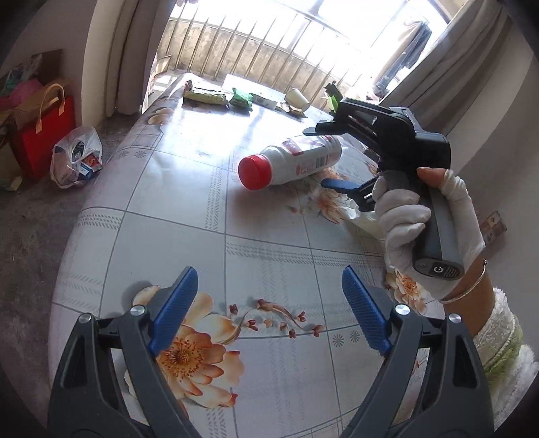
the white bottle aperture needed = 2.0 inches
camera-to-white bottle distance = 9.9 inches
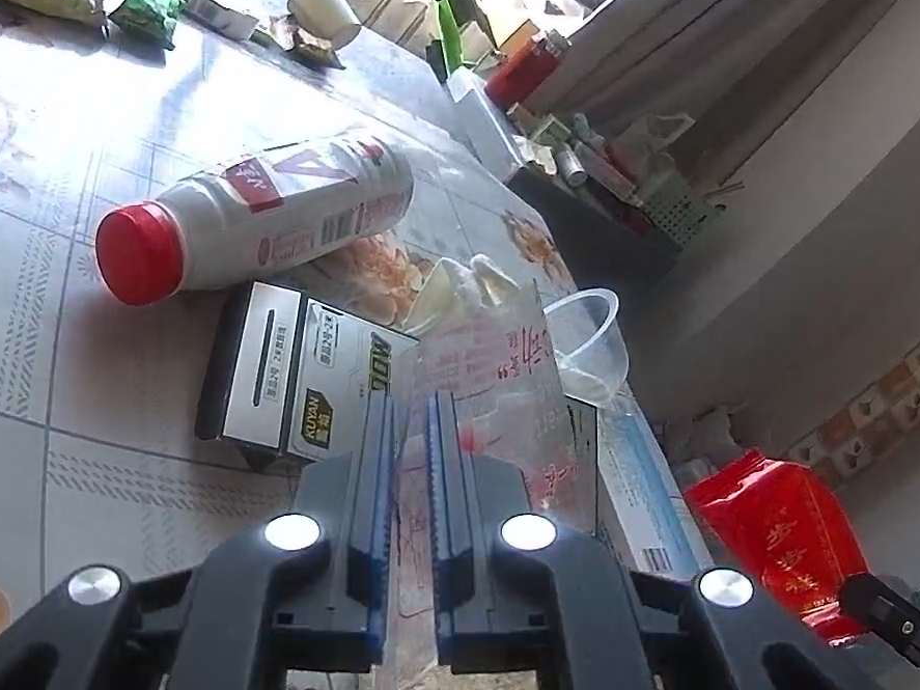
the bottle seen at x=273, y=210 aperture needed = 2.1 inches
camera-to-paper cup distance = 29.3 inches
